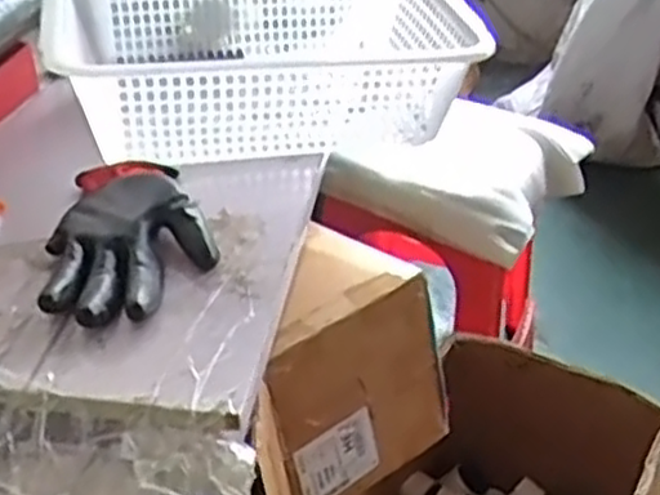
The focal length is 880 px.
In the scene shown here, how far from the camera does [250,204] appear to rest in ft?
2.517

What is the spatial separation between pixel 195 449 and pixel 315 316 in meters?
0.317

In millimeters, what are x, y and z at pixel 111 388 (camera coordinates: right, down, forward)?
(-139, 90, 564)

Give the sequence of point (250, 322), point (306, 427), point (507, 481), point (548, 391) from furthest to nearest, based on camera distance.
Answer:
point (507, 481), point (548, 391), point (306, 427), point (250, 322)

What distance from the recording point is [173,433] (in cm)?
53.7

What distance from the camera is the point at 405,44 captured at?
0.961 m

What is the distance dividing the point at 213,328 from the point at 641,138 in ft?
6.856

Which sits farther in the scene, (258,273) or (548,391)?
(548,391)

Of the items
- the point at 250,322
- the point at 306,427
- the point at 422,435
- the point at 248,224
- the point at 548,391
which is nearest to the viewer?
the point at 250,322

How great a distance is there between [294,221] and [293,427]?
214 mm

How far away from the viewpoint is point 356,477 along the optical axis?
0.905 meters

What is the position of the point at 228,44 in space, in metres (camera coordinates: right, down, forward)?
(-0.115, -0.230, 0.994)

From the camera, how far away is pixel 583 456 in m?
1.165

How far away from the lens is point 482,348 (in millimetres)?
1181

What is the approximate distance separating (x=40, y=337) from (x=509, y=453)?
83.9cm

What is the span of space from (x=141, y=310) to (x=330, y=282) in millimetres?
300

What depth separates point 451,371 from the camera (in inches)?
49.35

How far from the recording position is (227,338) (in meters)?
0.604

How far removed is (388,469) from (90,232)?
1.422 ft

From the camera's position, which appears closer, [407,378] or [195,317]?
[195,317]

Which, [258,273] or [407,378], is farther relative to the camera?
[407,378]

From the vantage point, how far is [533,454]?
1243 millimetres

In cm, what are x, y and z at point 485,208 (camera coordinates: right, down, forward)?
(22.8, -5.8, 128.1)
